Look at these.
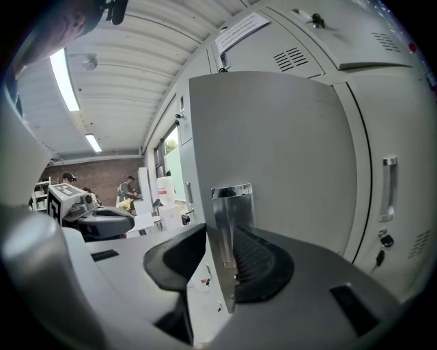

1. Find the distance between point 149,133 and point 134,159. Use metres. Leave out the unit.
2.21
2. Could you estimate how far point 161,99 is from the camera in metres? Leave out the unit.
1.73
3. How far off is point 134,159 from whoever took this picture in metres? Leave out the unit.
3.84
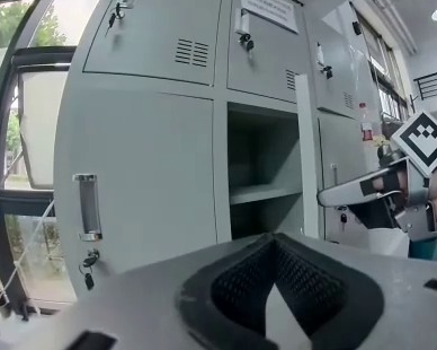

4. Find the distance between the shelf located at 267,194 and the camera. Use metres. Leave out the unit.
0.39
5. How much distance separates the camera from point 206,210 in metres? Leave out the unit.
0.34
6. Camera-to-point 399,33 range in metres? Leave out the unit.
2.08
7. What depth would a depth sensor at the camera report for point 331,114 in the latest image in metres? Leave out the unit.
0.45
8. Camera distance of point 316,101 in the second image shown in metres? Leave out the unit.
0.43
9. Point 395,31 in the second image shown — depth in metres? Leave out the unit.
2.07
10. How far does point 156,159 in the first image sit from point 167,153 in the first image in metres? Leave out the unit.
1.21
